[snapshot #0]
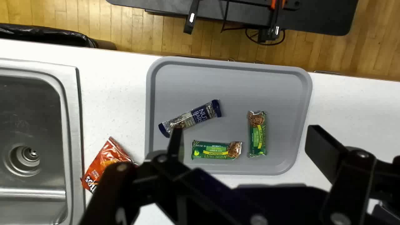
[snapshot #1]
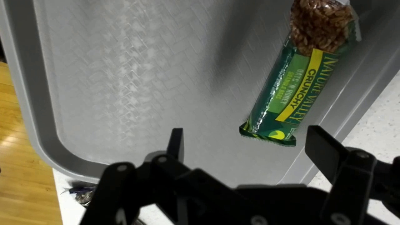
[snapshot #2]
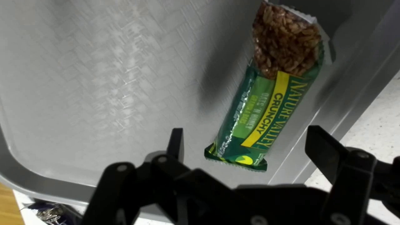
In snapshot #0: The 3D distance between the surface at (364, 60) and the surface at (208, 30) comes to 1.065 m.
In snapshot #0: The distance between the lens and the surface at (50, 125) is 0.643 m.
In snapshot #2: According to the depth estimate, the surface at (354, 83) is 0.161 m from the camera.
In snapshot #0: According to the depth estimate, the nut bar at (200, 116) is 0.568 m from the camera.
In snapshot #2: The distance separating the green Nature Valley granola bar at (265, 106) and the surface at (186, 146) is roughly 0.090 m.
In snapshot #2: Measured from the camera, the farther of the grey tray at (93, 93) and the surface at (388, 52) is the grey tray at (93, 93).
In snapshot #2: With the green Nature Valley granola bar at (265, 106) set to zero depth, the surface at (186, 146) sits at 0.058 m.
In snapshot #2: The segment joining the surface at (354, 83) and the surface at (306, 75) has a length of 0.048 m.
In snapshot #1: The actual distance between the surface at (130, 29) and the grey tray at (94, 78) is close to 0.062 m.
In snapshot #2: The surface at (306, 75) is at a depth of 0.141 m.
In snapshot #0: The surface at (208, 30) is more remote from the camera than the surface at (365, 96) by 0.759 m.
